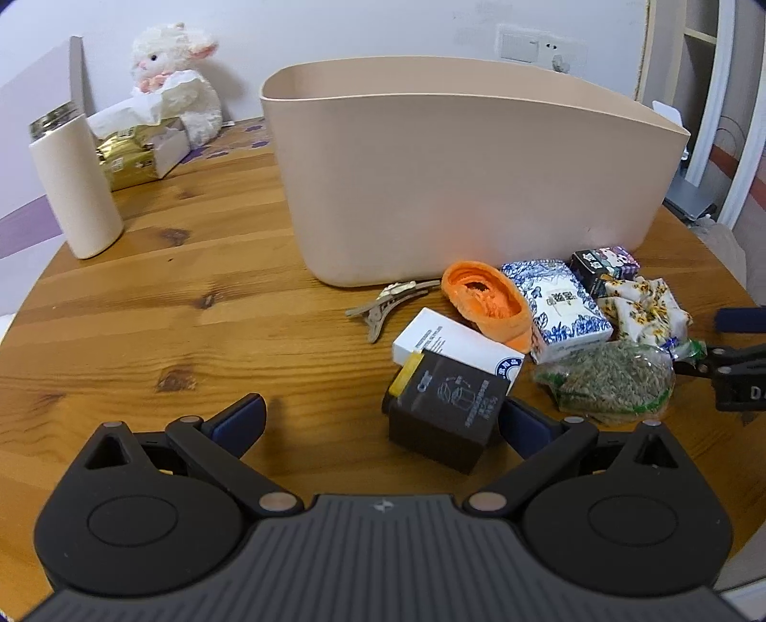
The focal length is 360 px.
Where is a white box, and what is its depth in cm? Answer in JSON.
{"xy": [432, 331], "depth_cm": 17.5}
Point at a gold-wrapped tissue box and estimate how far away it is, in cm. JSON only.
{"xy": [139, 154], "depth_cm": 35.1}
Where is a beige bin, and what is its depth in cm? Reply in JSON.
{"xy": [413, 165], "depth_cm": 15.2}
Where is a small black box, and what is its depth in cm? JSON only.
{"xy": [445, 411], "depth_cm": 12.7}
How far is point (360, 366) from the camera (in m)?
0.18
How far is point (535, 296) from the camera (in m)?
0.18
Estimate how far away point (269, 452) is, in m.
0.15
